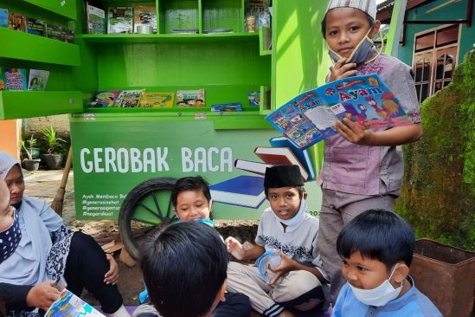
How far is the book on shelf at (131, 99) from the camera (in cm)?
379.3
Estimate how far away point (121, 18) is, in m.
3.697
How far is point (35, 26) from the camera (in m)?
2.775
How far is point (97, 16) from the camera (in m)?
3.549
